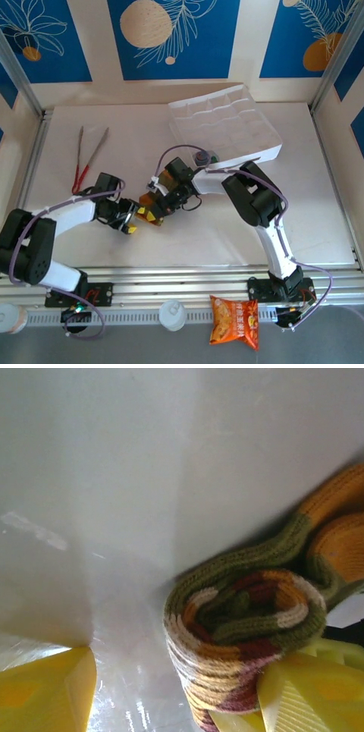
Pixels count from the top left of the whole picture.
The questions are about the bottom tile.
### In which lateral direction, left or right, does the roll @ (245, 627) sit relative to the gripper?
right

